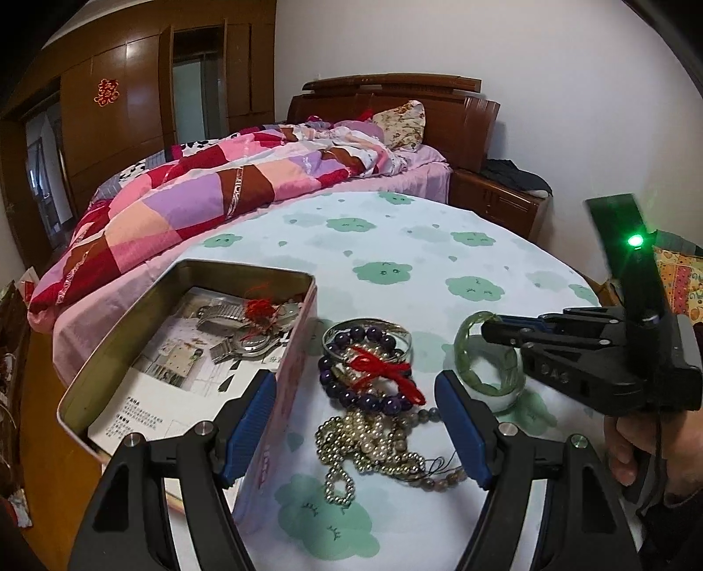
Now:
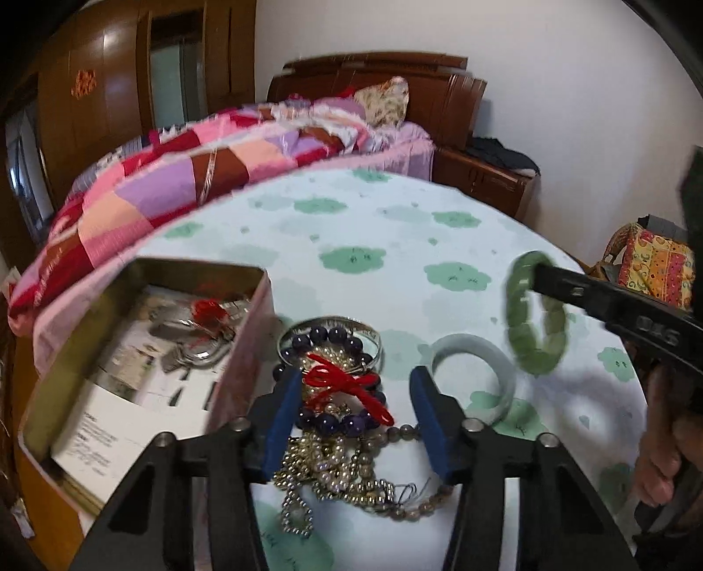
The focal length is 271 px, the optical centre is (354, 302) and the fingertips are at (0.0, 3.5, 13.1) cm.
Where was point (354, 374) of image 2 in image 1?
[390, 363]
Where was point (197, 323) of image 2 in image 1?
[249, 320]
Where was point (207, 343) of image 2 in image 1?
[257, 338]
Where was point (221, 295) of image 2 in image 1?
[267, 298]
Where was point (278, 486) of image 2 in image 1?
[323, 460]
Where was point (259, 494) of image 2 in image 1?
[300, 468]
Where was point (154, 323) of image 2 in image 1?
[201, 319]
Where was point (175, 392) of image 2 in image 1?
[224, 379]
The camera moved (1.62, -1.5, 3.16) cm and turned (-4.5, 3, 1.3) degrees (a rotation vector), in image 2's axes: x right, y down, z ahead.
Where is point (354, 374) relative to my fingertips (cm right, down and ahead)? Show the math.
In image 1: (390, 363)
Lens distortion: small
Corrected for the turn = (390, 363) rotated by (4.5, -3, -1.3) degrees = (376, 340)
Disparity in y = 340 - 374 = -34 px
Pixels from centre = 340 - 302 = 38 px
Depth = (focal length * move down - pixels from centre * move ahead) / disparity = (271 * (-1.5) - 38 * 3.16) / (-34) = (-406.5 - 120.08) / (-34) = -526.58 / (-34) = 15.5 cm
Right of the camera = (x - centre x) * depth / focal length = (354 - 354) * 15.5 / 271 = 0.0 cm
Down from the camera = (y - centre y) * depth / focal length = (374 - 302) * 15.5 / 271 = 4.1 cm
From the fingertips = (right, down, depth) - fingertips = (0.0, 4.1, 15.5) - (0.0, 3.5, 13.1) = (0.0, 0.6, 2.4) cm
Would the fingertips close on that exact spot? no
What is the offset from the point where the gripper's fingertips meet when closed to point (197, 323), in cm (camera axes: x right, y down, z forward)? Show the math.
In image 1: (249, 320)
Lens distortion: too large to triangulate
Depth: about 16.6 cm
Right of the camera: about -11.0 cm
Down from the camera: about 1.5 cm
From the fingertips = (right, down, depth) - fingertips = (-11.0, 1.5, 16.6) - (0.0, 3.5, 13.1) = (-11.0, -2.0, 3.5) cm
Would the fingertips close on that exact spot? no
